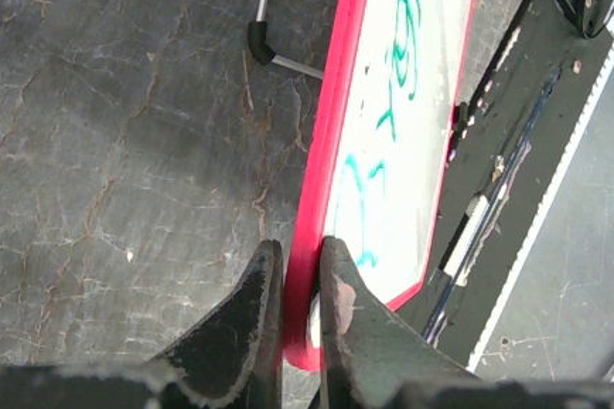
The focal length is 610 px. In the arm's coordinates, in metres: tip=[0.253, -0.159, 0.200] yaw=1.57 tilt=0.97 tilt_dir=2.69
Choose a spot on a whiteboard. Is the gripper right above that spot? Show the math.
Whiteboard: pixel (364, 210)
Going straight down, the gripper lands at: (99, 200)
Error right in the image ≈ 0.024 m
Error up in the image ≈ 0.009 m
Image right, in the arm's axes = (cos(yaw), sin(yaw)) = (cos(1.57), sin(1.57)) = (0.001, 1.000)
Image up, in the arm's axes = (-sin(yaw), cos(yaw)) = (-1.000, 0.001)
Move = error right × image right + error up × image up = 0.024 × (0.001, 1.000) + 0.009 × (-1.000, 0.001) = (-0.009, 0.024) m
Goal = tip + move = (0.253, -0.159) + (-0.009, 0.024) = (0.244, -0.135) m
Distance to move = √((-0.009)² + 0.024²) = 0.026 m
Lined up (within 0.02 m)? 0.026 ≥ 0.02, so no
